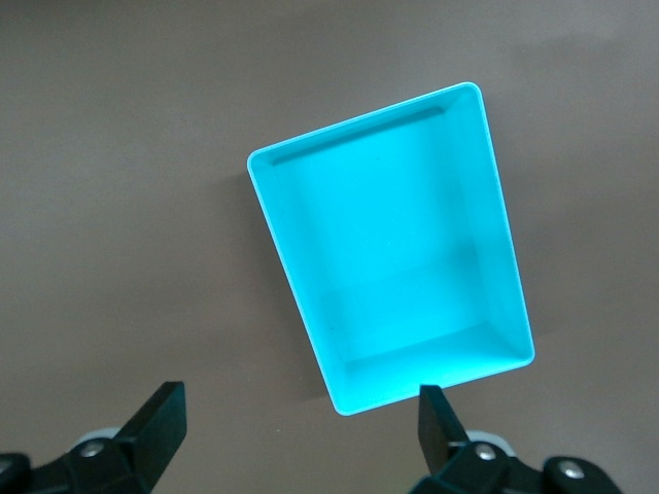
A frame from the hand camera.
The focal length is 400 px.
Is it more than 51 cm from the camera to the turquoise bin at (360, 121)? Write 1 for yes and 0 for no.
0

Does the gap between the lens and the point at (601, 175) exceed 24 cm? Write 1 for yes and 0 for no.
1

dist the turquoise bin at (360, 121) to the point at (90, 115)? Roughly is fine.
Approximately 34 cm.

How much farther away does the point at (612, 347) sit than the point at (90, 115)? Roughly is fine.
Approximately 8 cm.

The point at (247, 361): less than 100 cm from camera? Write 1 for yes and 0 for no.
1

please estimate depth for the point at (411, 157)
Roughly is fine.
Approximately 50 cm.

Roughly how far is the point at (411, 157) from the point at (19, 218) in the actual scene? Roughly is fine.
Approximately 51 cm.

